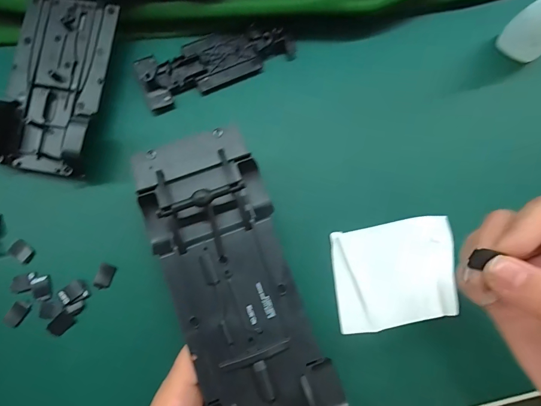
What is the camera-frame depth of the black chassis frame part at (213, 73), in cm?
25.8
